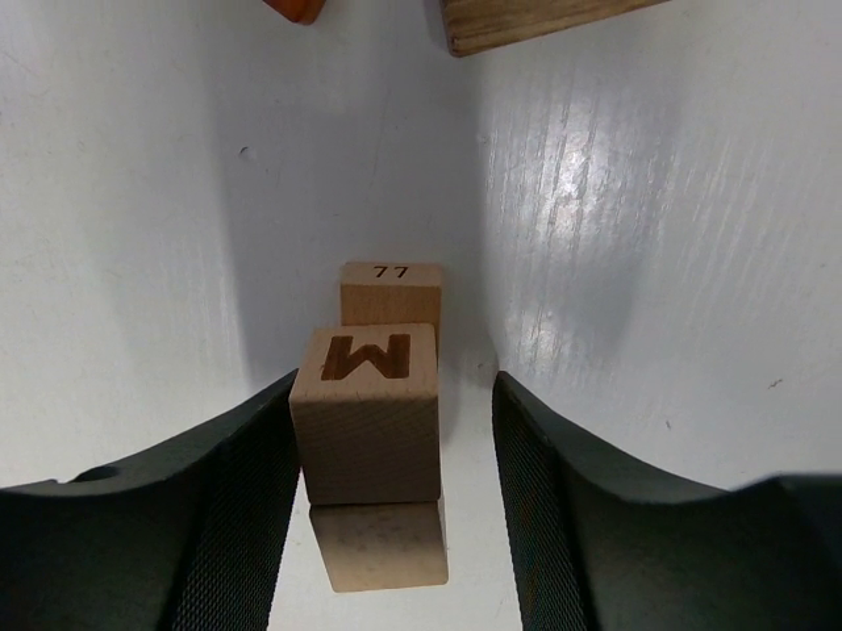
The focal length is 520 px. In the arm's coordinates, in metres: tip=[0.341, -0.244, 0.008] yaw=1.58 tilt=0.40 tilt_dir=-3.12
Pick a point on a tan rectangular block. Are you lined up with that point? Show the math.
Tan rectangular block: pixel (363, 397)
Where the gripper would land: (398, 379)
Offset right in the picture: about -0.005 m
Offset up in the picture: about 0.023 m, ignoring height (the point only appears below the landing spot because of the viewpoint)
Picture right, in the arm's axes = (cos(yaw), sin(yaw)) = (cos(1.58), sin(1.58)) = (-0.009, 1.000)
Picture up, in the arm's axes = (-sin(yaw), cos(yaw)) = (-1.000, -0.009)
Move = offset right * picture right + offset up * picture up = -0.005 * (-0.009, 1.000) + 0.023 * (-1.000, -0.009) = (-0.023, -0.005) m
Target = tip + move = (0.341, -0.244) + (-0.023, -0.005) = (0.318, -0.249) m
Length of the move = sqrt((-0.023)^2 + (-0.005)^2) = 0.024 m
Lined up (within 0.02 m)? 0.024 >= 0.02, so no
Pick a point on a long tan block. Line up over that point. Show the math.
Long tan block: pixel (382, 292)
Where the gripper would land: (398, 379)
Offset right in the picture: about -0.003 m
Offset up in the picture: about 0.033 m
Picture right, in the arm's axes = (cos(yaw), sin(yaw)) = (cos(1.58), sin(1.58)) = (-0.009, 1.000)
Picture up, in the arm's axes = (-sin(yaw), cos(yaw)) = (-1.000, -0.009)
Move = offset right * picture right + offset up * picture up = -0.003 * (-0.009, 1.000) + 0.033 * (-1.000, -0.009) = (-0.033, -0.003) m
Target = tip + move = (0.341, -0.244) + (-0.033, -0.003) = (0.308, -0.247) m
Length of the move = sqrt((-0.033)^2 + (-0.003)^2) = 0.033 m
Lined up to begin with (within 0.02 m)? 0.033 >= 0.02, so no
